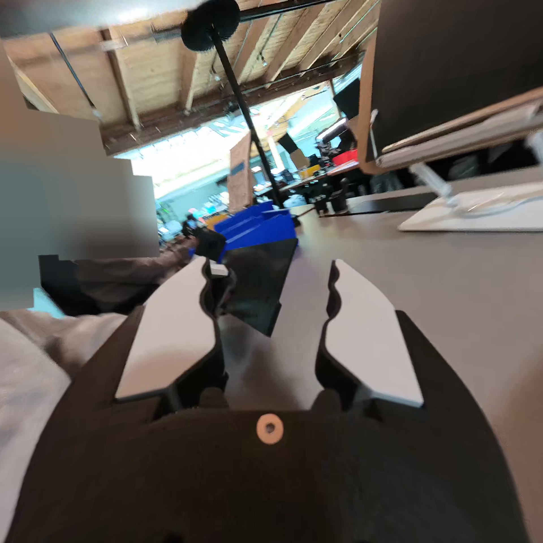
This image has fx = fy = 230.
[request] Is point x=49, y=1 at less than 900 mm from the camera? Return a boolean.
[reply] false
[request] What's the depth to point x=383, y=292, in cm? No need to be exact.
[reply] 31
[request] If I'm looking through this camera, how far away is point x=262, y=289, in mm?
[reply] 179
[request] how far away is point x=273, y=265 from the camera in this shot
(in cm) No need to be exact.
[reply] 18
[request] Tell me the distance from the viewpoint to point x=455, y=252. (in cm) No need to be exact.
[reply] 32
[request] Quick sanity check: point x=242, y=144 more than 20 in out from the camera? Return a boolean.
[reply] true
